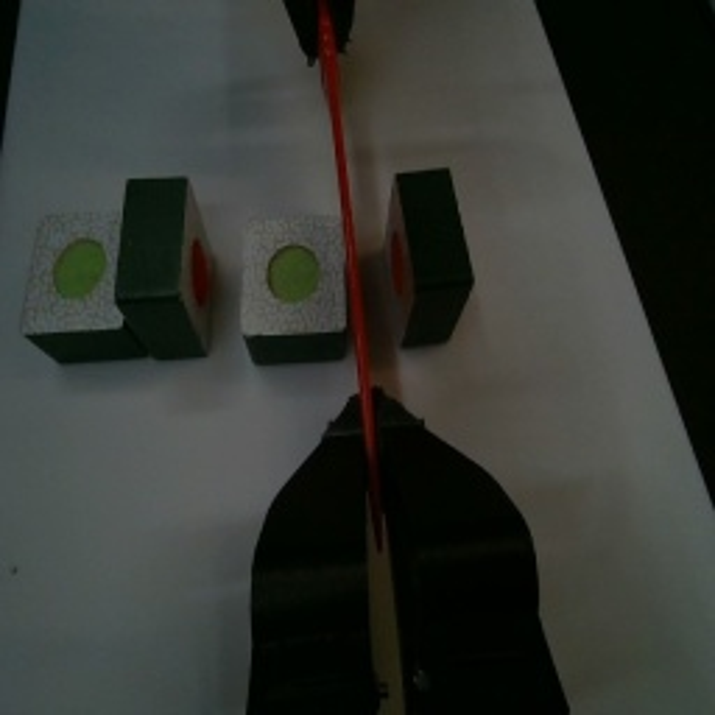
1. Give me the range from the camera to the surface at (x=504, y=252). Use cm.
18.7 cm
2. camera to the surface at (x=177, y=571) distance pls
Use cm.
14.6 cm
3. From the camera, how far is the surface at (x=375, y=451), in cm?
11.2 cm
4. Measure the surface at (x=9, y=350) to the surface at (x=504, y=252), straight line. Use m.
0.205 m
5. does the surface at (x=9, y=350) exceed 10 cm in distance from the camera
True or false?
True
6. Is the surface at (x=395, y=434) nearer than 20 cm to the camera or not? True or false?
True
